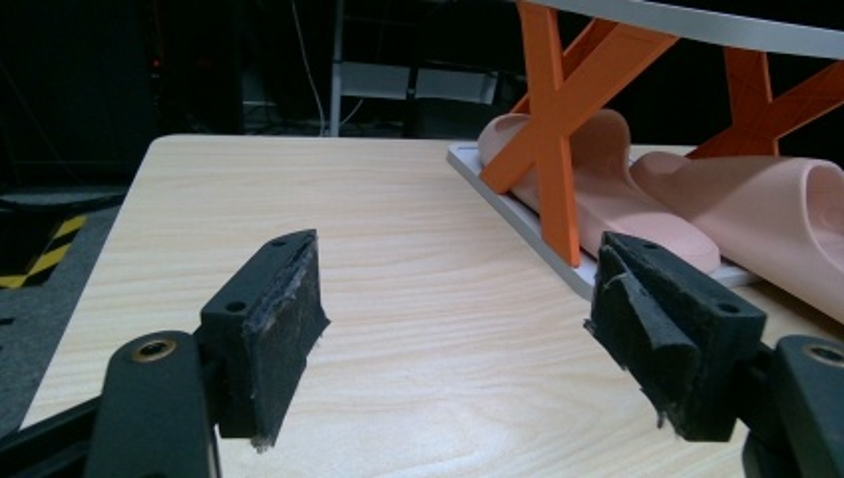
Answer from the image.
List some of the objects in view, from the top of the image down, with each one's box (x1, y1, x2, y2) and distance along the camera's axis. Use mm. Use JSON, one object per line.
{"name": "orange shoe rack", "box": [480, 0, 844, 267], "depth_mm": 289}
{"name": "pink slipper", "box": [478, 110, 721, 273], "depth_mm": 326}
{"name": "pink slipper", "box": [631, 153, 844, 323], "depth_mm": 296}

